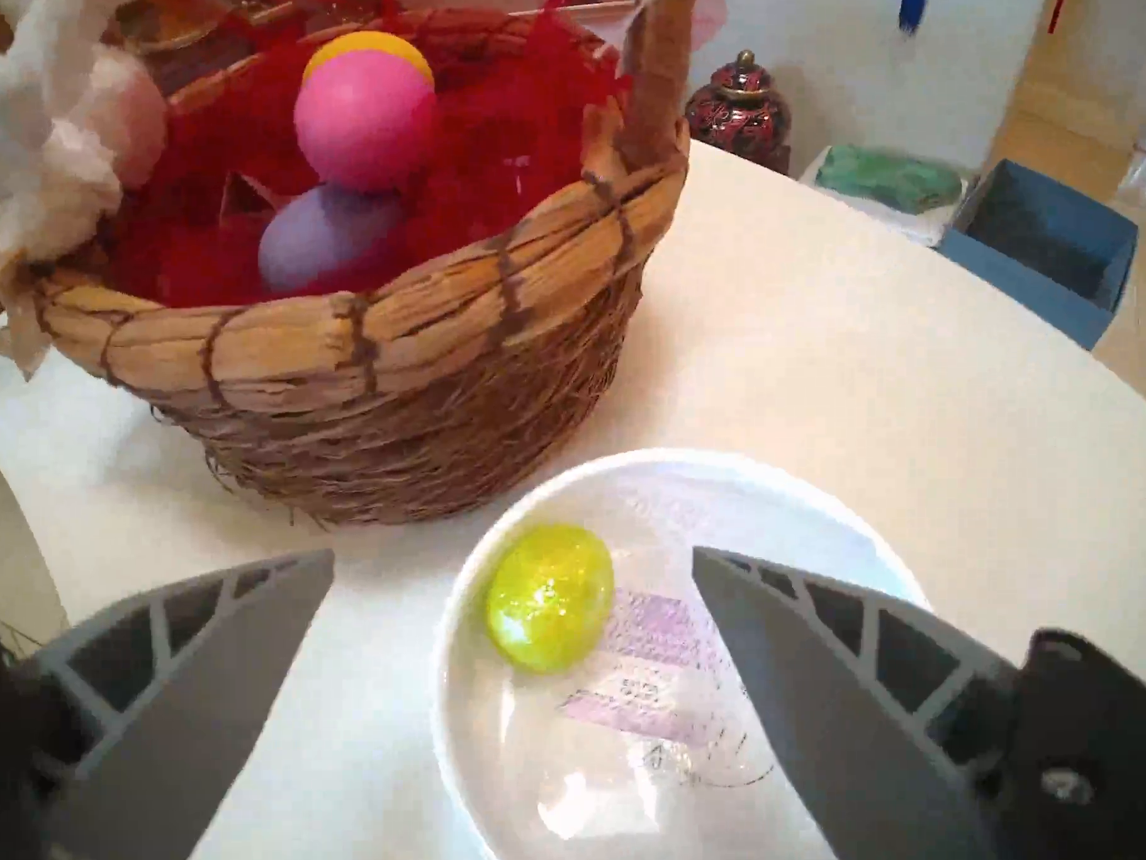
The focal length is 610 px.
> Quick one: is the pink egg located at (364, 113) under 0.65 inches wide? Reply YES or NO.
NO
